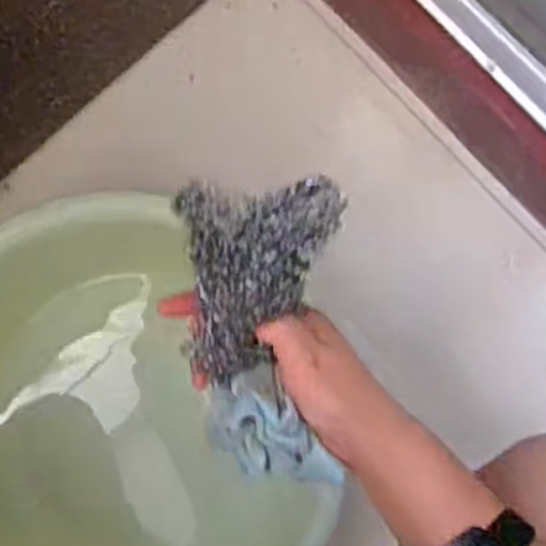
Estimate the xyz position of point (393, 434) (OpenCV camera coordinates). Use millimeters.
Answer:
(69, 92, 485)

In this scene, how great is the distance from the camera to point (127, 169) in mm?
877

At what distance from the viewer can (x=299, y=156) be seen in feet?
2.879

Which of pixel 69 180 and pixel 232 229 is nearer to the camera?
pixel 232 229

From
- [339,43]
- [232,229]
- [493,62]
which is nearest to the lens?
[232,229]

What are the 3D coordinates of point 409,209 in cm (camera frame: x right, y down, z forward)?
(13.9, -6.5, 85.9)

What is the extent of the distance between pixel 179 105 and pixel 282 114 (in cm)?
10.6

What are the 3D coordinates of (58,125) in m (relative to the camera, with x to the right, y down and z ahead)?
(-0.209, -0.144, 0.816)

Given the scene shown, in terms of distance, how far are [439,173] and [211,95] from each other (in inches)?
9.62

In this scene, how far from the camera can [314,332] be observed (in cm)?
47.9

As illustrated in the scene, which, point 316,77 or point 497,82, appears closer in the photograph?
point 497,82

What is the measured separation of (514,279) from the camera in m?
0.822

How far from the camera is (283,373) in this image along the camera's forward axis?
47.3 cm

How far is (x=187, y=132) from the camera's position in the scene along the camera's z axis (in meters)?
0.878

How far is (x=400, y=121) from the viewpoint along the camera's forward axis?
83.7cm

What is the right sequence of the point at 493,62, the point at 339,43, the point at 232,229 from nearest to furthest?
the point at 232,229, the point at 493,62, the point at 339,43

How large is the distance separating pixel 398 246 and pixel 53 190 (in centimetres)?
36.0

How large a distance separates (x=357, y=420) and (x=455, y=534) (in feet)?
0.264

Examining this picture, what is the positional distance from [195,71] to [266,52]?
7.4 centimetres

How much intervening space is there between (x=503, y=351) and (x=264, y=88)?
1.172 feet

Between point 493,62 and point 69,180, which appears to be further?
point 69,180

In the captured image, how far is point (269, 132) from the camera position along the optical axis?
0.877 metres

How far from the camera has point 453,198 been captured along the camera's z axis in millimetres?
836
